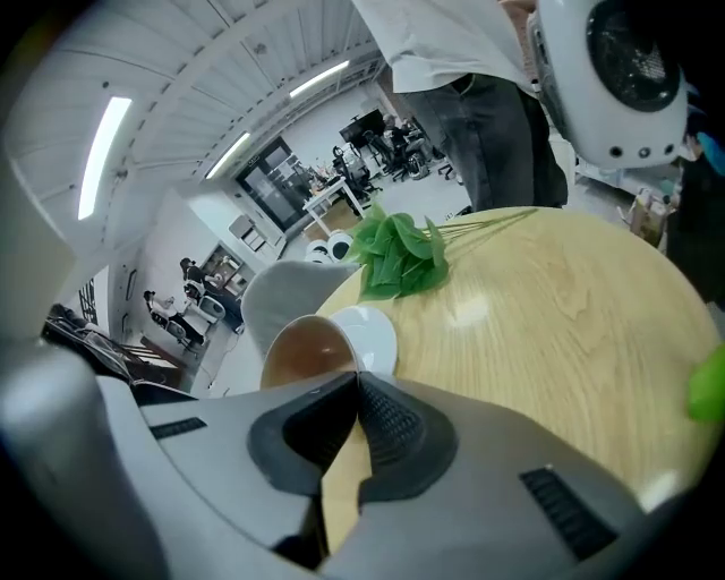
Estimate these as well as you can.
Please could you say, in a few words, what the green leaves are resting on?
The light wooden tabletop
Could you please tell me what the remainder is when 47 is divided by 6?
The remainder is 5, since 6 times 7 is 42 and 47 minus 42 is 5.
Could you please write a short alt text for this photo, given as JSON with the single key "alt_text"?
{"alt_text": "Fisheye view from a robot gripper at a round wooden table, with people in the background"}
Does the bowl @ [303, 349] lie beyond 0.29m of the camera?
nope
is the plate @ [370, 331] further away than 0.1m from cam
yep
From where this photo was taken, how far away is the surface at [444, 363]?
It's 0.151m away.
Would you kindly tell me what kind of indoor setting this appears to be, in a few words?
A workshop-like office or lab
